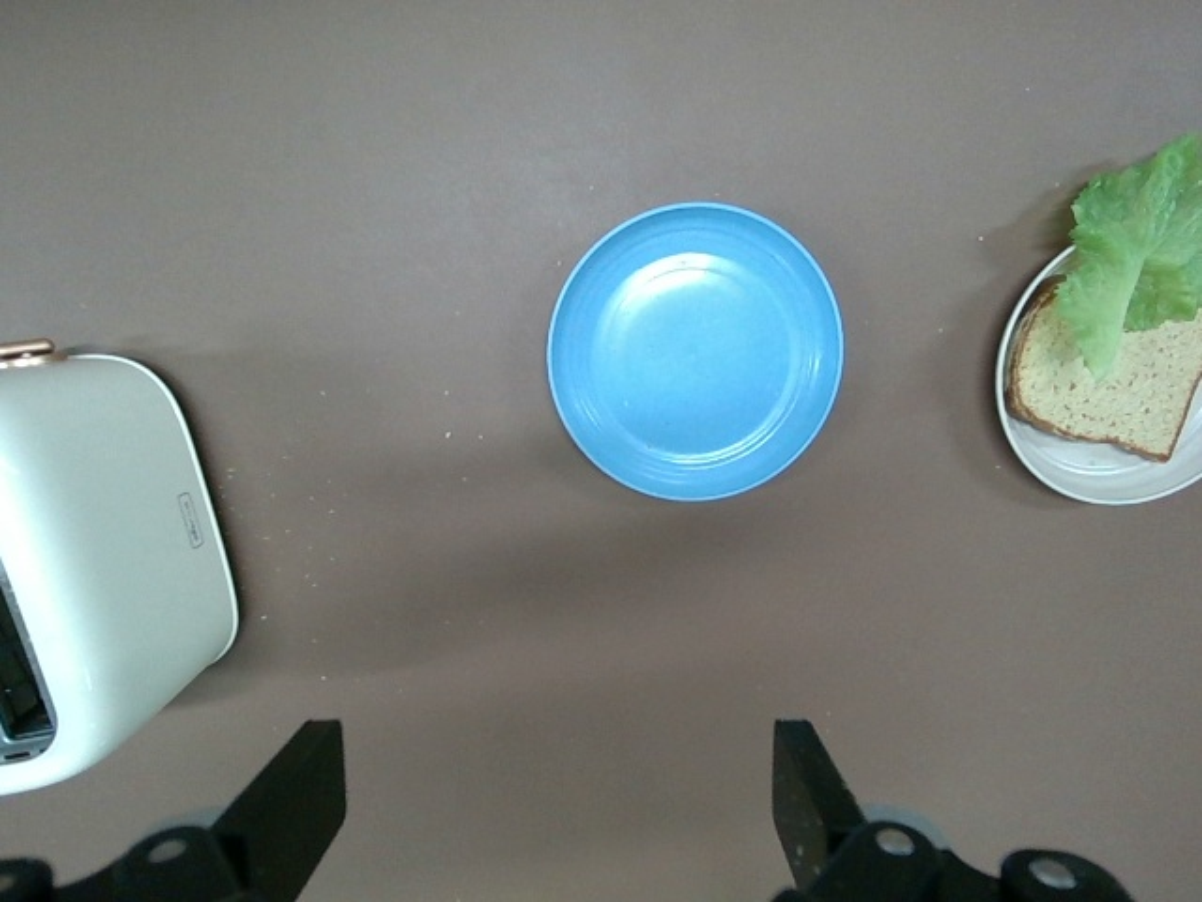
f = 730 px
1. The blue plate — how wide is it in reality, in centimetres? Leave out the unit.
19.7
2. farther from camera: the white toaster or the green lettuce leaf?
green lettuce leaf
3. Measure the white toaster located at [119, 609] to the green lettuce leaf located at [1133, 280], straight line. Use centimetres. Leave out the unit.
64.8
